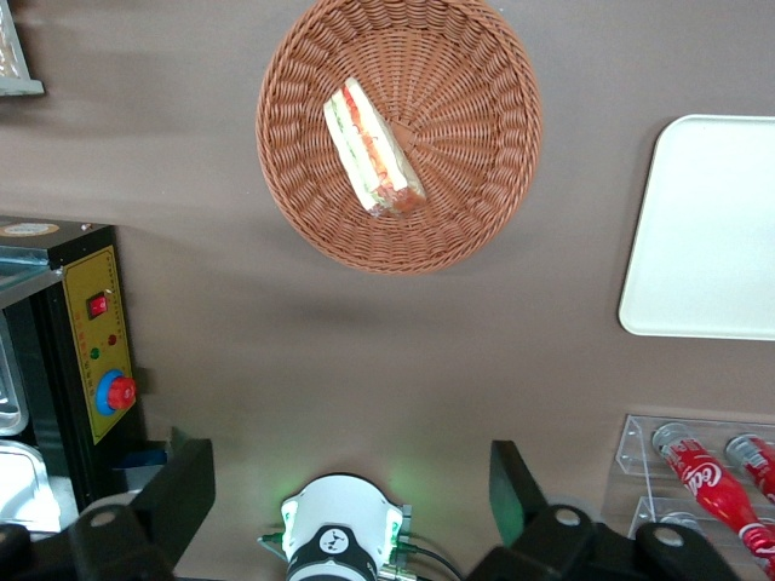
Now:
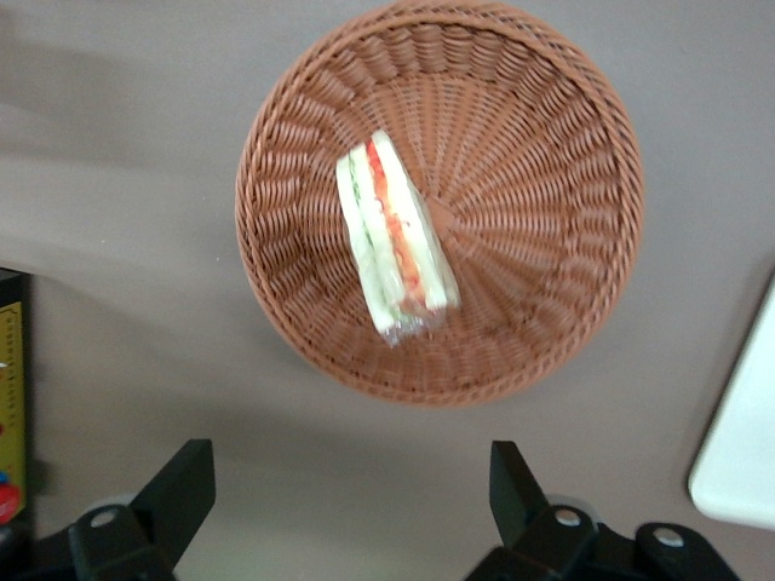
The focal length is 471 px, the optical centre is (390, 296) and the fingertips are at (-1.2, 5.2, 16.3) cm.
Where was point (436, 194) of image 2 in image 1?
[397, 118]
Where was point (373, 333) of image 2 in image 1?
[368, 230]
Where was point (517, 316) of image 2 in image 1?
[470, 201]
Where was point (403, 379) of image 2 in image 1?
[393, 256]
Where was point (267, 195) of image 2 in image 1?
[278, 136]
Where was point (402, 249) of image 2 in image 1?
[374, 155]
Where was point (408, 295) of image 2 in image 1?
[382, 183]
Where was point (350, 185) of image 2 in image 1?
[335, 120]
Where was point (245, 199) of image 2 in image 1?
[263, 140]
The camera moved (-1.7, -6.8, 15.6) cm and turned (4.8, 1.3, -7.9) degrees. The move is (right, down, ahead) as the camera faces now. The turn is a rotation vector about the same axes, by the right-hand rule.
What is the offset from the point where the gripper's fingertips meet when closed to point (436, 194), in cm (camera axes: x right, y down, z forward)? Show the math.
Same point in image 1: (397, 118)
Lens distortion: small
With the camera's turn undone = (397, 118) rotated by (-4.8, -1.3, 7.9) degrees = (407, 164)
Parallax in y = 164 − 194 = -30 px
Pixels from centre = 164 − 296 = -132 px
Depth = (focal length × move down − pixels from centre × move ahead) ÷ parallax = (471 × (-6.8) − (-132) × 15.6) ÷ (-30) = (-3202.8 − (-2059.2)) ÷ (-30) = -1143.6 ÷ (-30) = 38.1 cm
Right of the camera = (x − centre x) × depth ÷ focal length = (436 − 390) × 38.1 ÷ 471 = 3.7 cm
Down from the camera = (y − centre y) × depth ÷ focal length = (194 − 296) × 38.1 ÷ 471 = -8.3 cm
Offset = (right, down, depth) − fingertips = (3.7, -8.3, 38.1) − (-1.2, 5.2, 16.3) = (4.9, -13.5, 21.8) cm
Between the fingers? no
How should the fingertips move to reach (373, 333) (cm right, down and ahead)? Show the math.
Same point in image 1: (368, 230)
Lens distortion: small
With the camera's turn undone = (368, 230) rotated by (-4.8, -1.3, 7.9) degrees = (364, 267)
Parallax in y = 267 − 333 = -66 px
Pixels from centre = 267 − 296 = -29 px
Depth = (focal length × move down − pixels from centre × move ahead) ÷ parallax = (471 × (-6.8) − (-29) × 15.6) ÷ (-66) = (-3202.8 − (-452.4)) ÷ (-66) = -2750.4 ÷ (-66) = 41.7 cm
Right of the camera = (x − centre x) × depth ÷ focal length = (373 − 390) × 41.7 ÷ 471 = -1.5 cm
Down from the camera = (y − centre y) × depth ÷ focal length = (333 − 296) × 41.7 ÷ 471 = 3.3 cm
Offset = (right, down, depth) − fingertips = (-1.5, 3.3, 41.7) − (-1.2, 5.2, 16.3) = (-0.3, -1.9, 25.4) cm
Between the fingers? no
